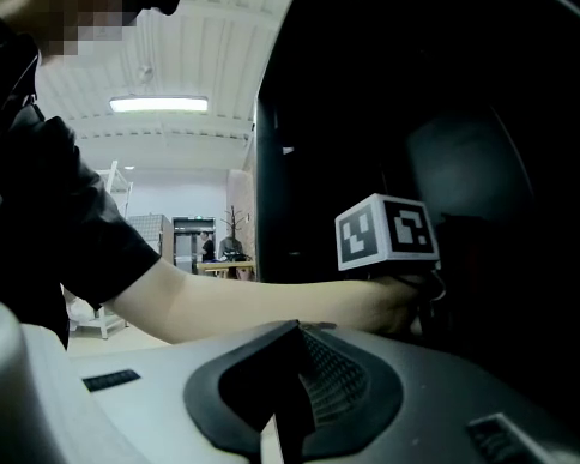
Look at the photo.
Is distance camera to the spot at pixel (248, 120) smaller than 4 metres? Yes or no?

yes

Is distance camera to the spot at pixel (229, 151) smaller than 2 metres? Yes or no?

no

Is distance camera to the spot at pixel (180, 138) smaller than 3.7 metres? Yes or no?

yes

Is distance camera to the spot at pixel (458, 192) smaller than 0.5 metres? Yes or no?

yes

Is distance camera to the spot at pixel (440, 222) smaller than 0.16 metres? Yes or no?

no

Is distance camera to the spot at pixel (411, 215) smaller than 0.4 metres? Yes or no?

yes

